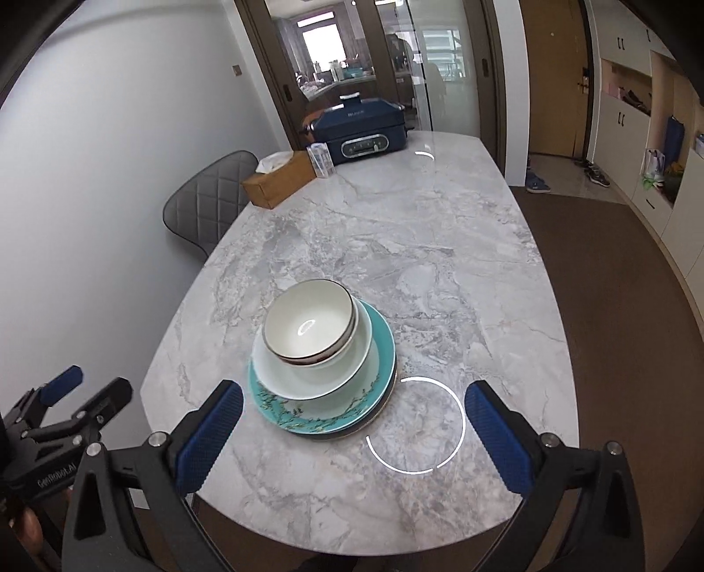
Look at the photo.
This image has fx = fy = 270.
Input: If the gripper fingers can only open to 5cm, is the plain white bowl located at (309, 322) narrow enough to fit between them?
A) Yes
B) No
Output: B
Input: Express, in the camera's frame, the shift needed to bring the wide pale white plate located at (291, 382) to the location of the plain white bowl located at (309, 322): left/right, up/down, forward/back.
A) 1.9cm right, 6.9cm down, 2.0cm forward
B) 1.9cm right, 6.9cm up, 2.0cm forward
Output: B
